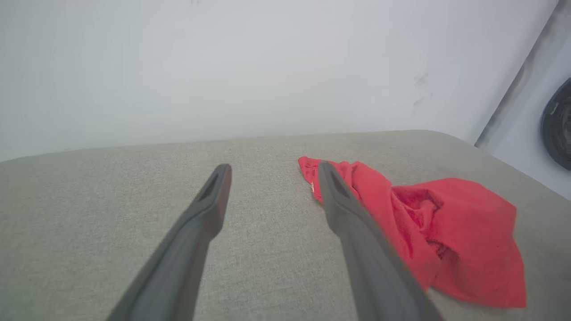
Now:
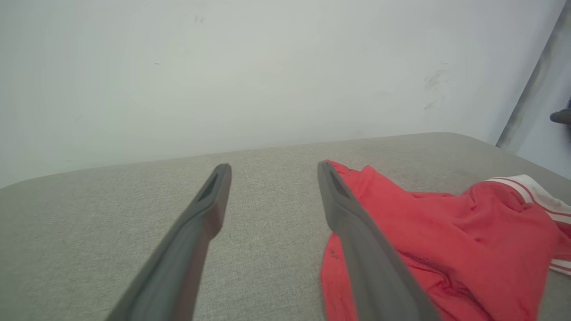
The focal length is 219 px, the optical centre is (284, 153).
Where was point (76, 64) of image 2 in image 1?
[64, 40]
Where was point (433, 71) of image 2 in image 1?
[423, 70]
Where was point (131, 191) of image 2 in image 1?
[126, 175]
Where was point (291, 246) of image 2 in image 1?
[286, 234]
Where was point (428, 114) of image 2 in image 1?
[415, 111]
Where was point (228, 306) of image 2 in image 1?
[228, 287]
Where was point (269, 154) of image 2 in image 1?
[263, 143]
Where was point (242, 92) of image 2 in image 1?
[237, 79]
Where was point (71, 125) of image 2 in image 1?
[56, 104]
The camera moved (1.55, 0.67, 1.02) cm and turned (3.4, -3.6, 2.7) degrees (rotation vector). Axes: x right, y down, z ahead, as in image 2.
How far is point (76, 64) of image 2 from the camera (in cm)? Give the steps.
In image 1: (64, 40)
Lens distortion: too large to triangulate
Depth by eye ≈ 45.7 cm
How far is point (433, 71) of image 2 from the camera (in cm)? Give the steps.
In image 1: (423, 70)
Lens distortion: small
With the camera's turn undone = (423, 70) rotated by (-3.4, 3.6, -2.7) degrees = (436, 75)
Disparity in y = 75 − 71 = 4 px, too small to triangulate
Depth by eye ≈ 71.7 cm
